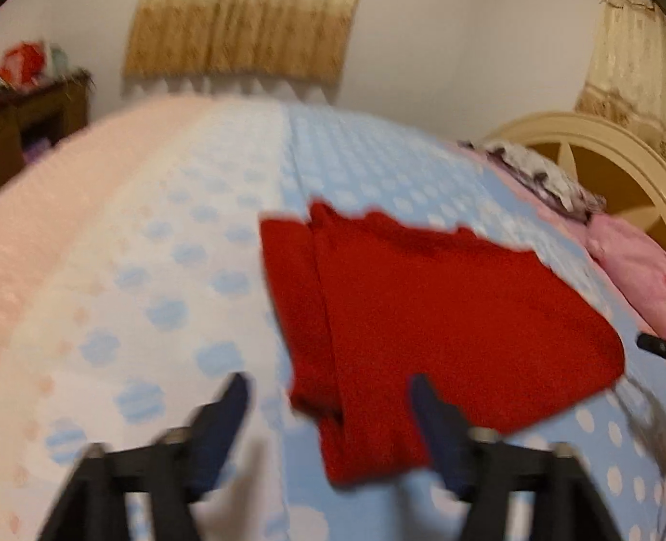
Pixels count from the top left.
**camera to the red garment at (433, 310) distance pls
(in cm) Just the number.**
24.7

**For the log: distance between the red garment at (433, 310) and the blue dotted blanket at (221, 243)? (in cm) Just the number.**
20.6

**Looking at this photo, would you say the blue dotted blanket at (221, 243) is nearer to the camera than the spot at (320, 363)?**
nope

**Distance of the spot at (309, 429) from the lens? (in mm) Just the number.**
150

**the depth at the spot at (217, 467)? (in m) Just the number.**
0.068

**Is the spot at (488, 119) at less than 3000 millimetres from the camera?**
yep

